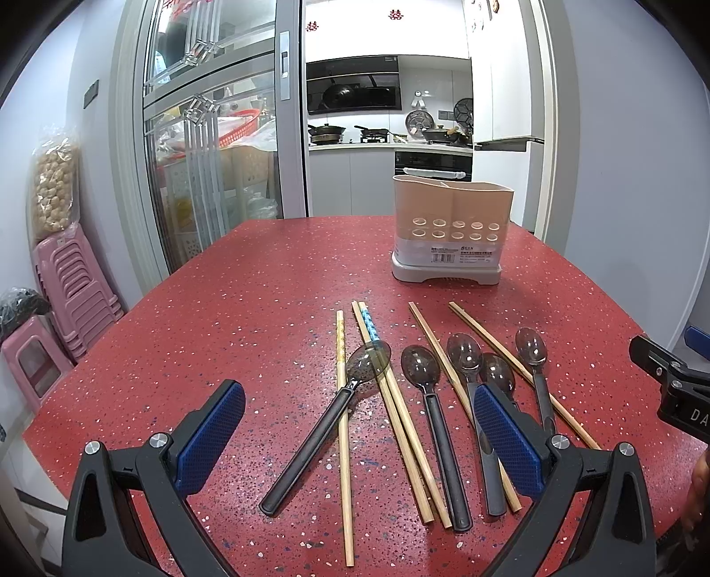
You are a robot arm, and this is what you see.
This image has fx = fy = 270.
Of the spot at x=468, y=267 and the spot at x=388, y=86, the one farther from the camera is the spot at x=388, y=86.
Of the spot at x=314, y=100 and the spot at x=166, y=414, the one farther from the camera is the spot at x=314, y=100.
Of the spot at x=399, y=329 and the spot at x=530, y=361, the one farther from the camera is the spot at x=399, y=329.
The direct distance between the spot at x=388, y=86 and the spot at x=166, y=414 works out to 266.3 cm.
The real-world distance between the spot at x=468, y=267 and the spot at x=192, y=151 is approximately 87.5 cm.
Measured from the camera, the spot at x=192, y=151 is 66.4 cm away.
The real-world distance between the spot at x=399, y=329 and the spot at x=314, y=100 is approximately 264.6 cm.
